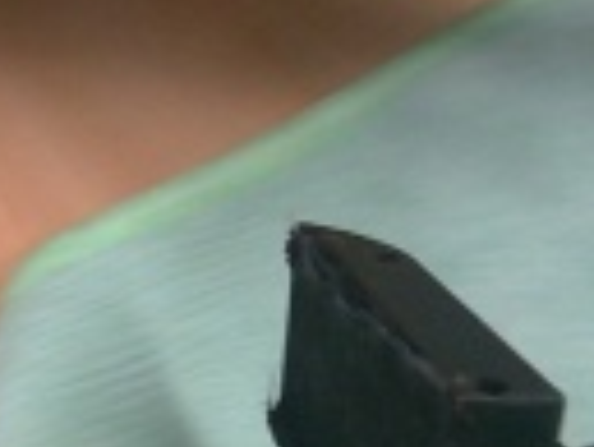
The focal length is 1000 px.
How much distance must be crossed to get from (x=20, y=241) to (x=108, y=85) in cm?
3.8

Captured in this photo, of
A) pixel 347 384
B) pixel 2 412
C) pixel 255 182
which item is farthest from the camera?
pixel 255 182

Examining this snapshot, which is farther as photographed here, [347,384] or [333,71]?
[333,71]

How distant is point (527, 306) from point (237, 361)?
0.044m

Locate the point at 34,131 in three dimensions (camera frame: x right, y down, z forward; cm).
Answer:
(-4.6, -1.7, 17.4)

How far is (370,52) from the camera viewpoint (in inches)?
7.54

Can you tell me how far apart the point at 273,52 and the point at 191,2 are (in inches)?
0.82

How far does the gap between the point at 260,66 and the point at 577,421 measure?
8.0cm

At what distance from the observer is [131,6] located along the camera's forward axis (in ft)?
0.640

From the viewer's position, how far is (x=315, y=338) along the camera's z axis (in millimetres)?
98

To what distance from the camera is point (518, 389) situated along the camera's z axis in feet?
0.254

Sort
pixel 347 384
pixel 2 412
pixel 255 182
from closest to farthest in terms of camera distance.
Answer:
pixel 347 384 → pixel 2 412 → pixel 255 182

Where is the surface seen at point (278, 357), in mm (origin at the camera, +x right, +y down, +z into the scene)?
(-3, 20, 151)

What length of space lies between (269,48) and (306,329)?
0.328 ft

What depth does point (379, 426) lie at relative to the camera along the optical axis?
0.086 m

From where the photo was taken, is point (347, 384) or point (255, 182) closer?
point (347, 384)

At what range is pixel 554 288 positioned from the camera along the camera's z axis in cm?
16.4

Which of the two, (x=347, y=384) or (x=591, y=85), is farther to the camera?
(x=591, y=85)

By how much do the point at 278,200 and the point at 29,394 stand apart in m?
0.053

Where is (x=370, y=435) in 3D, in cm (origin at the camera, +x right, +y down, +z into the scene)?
(0.6, 1.8, 8.7)

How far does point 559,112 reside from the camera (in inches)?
7.32

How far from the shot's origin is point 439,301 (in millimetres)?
91

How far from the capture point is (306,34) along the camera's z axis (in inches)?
7.62
